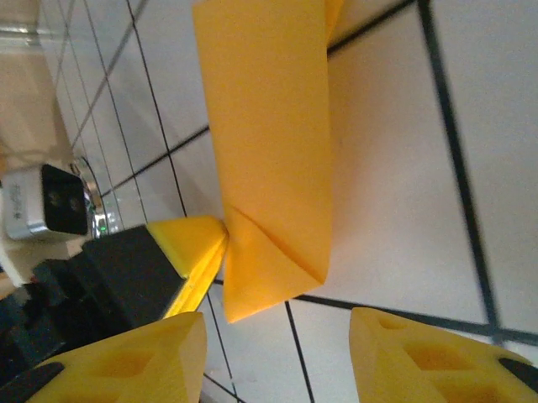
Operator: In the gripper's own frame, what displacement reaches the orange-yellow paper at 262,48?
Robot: left: 5 millimeters, up: 69 millimeters, forward: 82 millimeters
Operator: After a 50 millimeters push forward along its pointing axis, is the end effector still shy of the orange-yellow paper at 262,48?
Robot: yes
